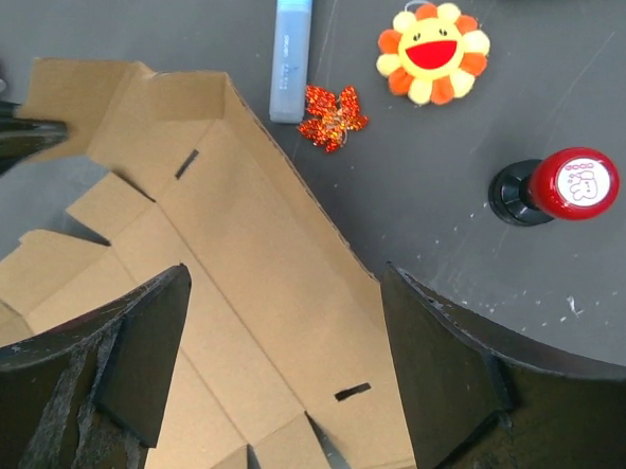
Q1. Horizontally in the camera view, the space between the light blue marker @ <289, 56> and the flower toy @ <435, 48> lies on which side of the flower toy @ <435, 48>, left or right?
A: right B: left
A1. B

Q2. Numbering them 1 and 2 from the left in this photo, which gets number 1, the flower toy @ <435, 48> or the light blue marker @ <289, 56>?
A: the flower toy B: the light blue marker
A2. B

